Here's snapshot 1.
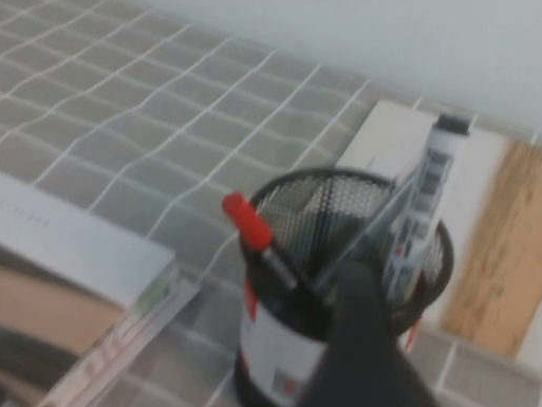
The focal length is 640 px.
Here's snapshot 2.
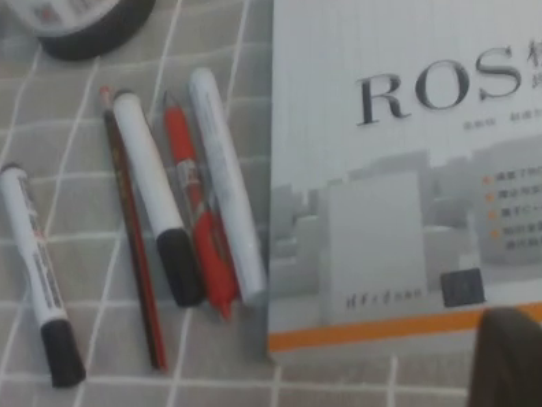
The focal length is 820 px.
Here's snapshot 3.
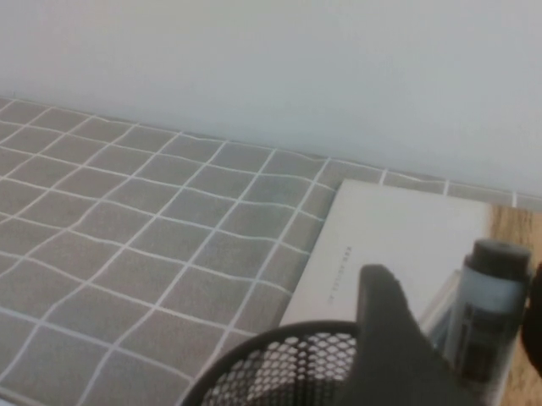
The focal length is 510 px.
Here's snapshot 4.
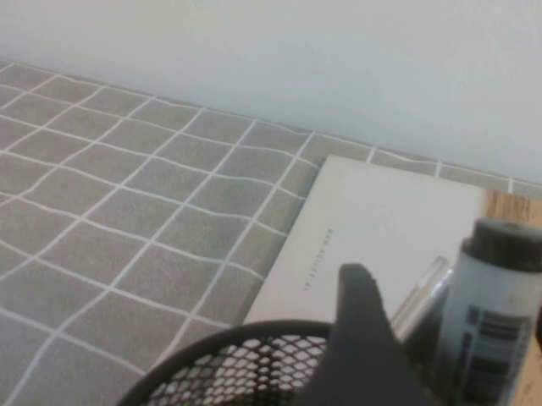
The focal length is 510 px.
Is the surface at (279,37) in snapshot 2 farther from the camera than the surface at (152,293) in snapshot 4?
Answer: yes
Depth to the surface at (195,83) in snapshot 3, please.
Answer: approx. 460 millimetres
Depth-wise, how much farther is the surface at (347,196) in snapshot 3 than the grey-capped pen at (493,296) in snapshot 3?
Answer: approx. 278 millimetres
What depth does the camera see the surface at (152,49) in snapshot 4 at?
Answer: approx. 430 millimetres
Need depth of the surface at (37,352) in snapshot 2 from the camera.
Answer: approx. 395 millimetres
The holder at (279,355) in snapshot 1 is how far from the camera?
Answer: approx. 283 millimetres
